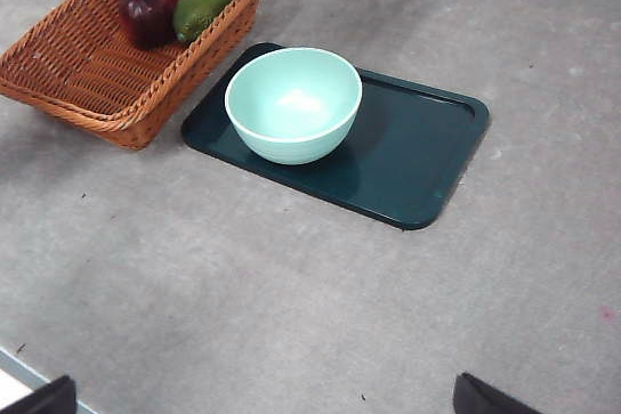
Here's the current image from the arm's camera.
To bring the tool in line with the dark tray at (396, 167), nudge it right.
The distance separating the mint-green bowl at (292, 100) from the fingertips is 16.8 inches.
Measured along the approach axis, the fingertips are short of the dark tray by 14.3 inches.
